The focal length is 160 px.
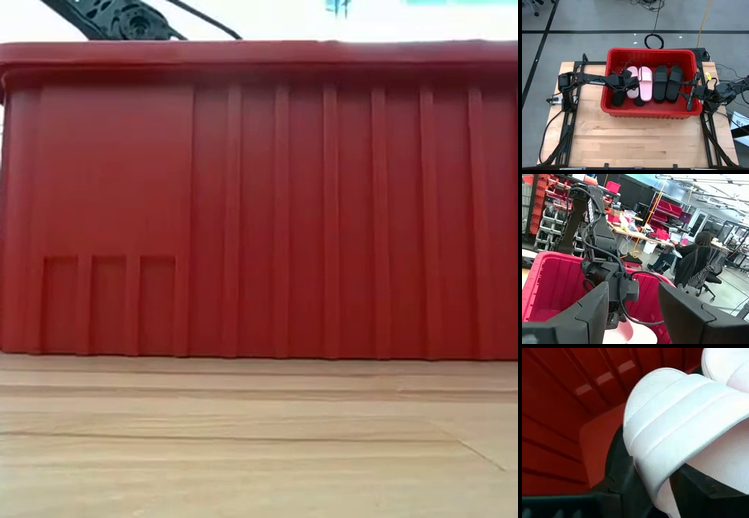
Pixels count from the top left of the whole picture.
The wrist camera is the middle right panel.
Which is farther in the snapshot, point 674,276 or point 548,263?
point 674,276

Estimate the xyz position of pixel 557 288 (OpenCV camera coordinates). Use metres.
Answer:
(-0.242, 0.091, 0.484)

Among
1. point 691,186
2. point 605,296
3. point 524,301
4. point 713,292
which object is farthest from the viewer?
point 691,186

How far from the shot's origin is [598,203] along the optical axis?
1.468 feet

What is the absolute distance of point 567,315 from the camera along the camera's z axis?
0.191ft

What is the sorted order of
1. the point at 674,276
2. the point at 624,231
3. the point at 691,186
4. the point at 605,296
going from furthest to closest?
the point at 691,186 > the point at 674,276 > the point at 624,231 > the point at 605,296

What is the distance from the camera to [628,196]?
4639mm

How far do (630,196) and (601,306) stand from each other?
4915 mm

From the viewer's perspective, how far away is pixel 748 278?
17.958 ft

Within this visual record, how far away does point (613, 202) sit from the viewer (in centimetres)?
263.0

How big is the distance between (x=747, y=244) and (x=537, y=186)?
5.845m

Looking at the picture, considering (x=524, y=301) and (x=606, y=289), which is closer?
(x=606, y=289)

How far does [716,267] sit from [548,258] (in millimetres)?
3226

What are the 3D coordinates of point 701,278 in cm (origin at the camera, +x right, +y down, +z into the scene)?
(101.7, 30.7, 266.2)

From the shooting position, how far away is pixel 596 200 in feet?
1.477

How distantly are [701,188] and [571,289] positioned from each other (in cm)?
581.9

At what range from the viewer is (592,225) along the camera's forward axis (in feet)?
1.326

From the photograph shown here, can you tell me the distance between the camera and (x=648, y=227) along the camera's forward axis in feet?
9.757

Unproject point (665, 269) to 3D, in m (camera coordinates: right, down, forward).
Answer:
(0.592, 0.226, 3.406)

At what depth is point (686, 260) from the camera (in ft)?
8.505

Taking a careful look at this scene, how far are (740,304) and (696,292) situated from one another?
120.2 cm

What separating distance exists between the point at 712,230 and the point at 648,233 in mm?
3417
